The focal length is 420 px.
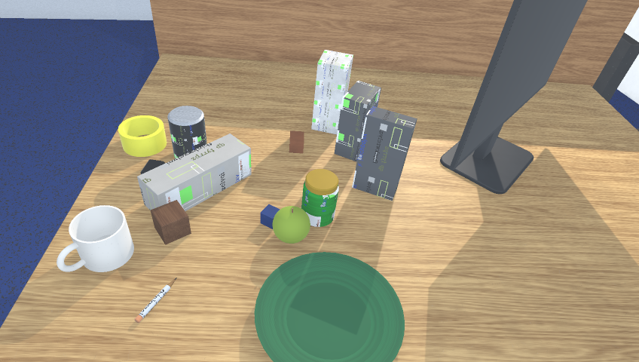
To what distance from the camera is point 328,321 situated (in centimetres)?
66.8

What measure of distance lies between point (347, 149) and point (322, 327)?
44.9 centimetres

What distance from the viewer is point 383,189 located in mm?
892

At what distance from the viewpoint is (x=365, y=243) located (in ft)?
2.636

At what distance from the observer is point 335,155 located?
100.4cm

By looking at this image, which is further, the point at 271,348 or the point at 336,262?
the point at 336,262

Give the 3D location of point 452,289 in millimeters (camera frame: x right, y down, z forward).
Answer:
(237, 192, 743)

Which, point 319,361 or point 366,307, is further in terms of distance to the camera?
point 366,307

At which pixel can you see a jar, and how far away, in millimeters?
(320, 197), 768 millimeters

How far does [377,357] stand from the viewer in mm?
620

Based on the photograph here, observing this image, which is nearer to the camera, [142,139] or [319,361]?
[319,361]

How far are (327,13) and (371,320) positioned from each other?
3.045 feet

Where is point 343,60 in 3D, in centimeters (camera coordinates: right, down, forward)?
(5.5, -28.0, 97.4)

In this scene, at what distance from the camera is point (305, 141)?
1.036 metres

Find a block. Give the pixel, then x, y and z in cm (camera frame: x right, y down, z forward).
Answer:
(268, 216), at (-9.7, 6.7, 79.5)

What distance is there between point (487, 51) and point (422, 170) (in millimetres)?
607

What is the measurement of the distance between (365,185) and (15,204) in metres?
1.864

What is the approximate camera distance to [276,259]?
75.6cm

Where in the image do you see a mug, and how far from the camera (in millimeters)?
(96, 230), 738 millimeters

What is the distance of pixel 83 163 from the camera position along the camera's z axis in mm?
2221
